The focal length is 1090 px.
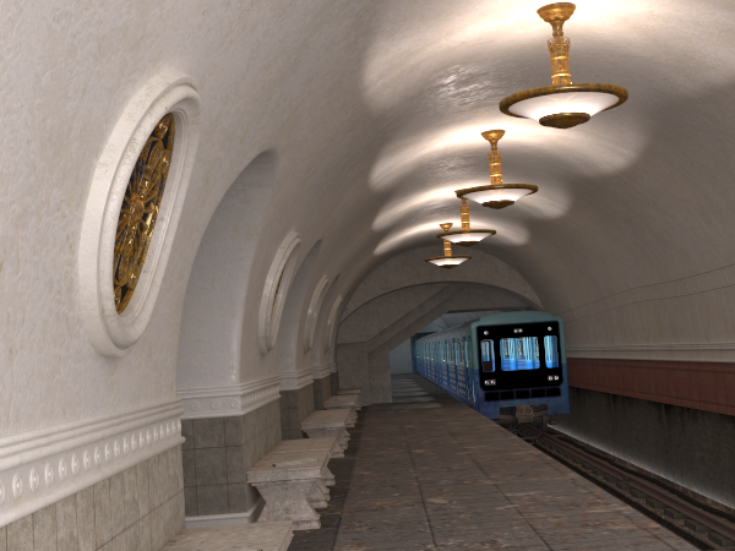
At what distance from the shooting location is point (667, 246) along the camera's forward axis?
48.6 ft

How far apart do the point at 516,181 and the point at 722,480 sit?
5.52m

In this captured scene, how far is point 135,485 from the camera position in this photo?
5.07 m

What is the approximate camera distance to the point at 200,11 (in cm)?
447

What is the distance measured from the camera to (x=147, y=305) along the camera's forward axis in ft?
16.3

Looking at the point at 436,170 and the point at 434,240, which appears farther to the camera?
the point at 434,240

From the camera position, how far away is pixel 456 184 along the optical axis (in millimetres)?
17349

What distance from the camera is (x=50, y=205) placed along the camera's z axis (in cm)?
367

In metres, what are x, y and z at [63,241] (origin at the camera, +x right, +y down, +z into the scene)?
(-1.06, -0.12, 3.89)

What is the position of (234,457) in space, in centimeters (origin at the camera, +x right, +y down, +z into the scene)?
(-107, 148, 891)

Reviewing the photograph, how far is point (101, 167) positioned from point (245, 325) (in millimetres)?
5177

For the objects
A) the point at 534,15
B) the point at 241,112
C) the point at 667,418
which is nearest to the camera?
the point at 241,112

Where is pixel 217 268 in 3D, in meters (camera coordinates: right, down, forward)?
(-1.20, -0.05, 8.85)

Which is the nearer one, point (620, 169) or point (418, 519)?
point (418, 519)

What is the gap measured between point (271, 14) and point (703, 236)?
358 inches

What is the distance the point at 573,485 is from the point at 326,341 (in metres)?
12.1

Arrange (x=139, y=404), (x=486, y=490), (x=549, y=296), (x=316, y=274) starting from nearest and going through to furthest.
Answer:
(x=139, y=404)
(x=486, y=490)
(x=316, y=274)
(x=549, y=296)

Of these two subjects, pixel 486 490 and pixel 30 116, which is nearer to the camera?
pixel 30 116

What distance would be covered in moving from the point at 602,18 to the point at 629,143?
394cm

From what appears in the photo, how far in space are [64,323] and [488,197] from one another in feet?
30.9

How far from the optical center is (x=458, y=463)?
13102 millimetres

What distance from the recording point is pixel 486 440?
52.4ft

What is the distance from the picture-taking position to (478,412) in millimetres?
24659
